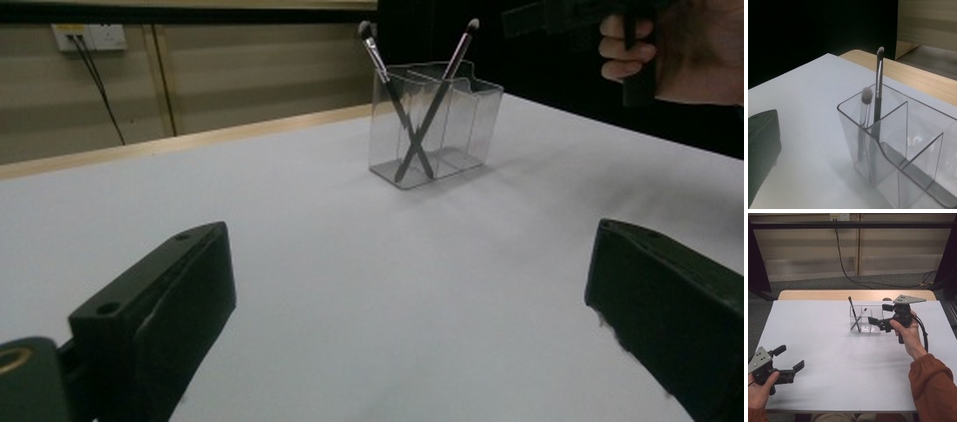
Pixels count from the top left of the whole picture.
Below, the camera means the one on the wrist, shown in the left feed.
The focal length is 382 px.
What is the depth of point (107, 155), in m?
0.429
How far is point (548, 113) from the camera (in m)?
0.617
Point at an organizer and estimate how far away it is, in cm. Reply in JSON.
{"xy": [465, 113], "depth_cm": 36.1}
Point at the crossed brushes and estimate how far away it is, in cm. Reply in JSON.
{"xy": [386, 83], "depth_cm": 33.8}
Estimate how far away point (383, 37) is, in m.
1.375
